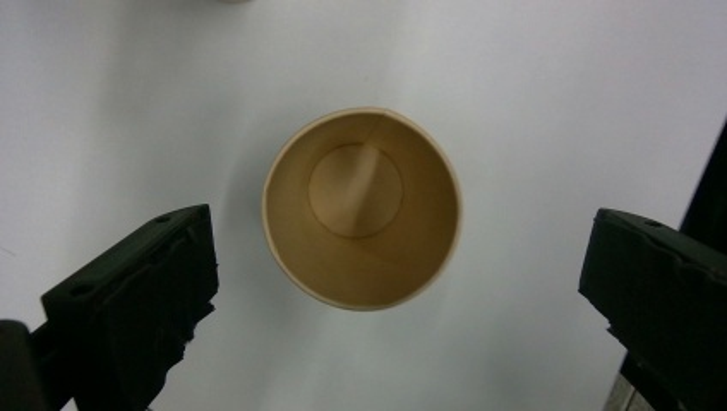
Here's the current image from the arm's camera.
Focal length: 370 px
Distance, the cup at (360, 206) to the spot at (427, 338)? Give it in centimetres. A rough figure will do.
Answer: Approximately 9 centimetres.
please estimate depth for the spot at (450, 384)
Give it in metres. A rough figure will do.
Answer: The spot at (450, 384) sits about 0.24 metres away.
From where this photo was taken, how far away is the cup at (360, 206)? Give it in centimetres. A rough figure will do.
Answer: 21 centimetres or so.
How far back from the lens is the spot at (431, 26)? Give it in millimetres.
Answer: I'd say 203 millimetres.
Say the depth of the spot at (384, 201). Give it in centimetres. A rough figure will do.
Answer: The depth is 21 centimetres.
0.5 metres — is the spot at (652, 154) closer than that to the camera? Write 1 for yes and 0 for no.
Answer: 1
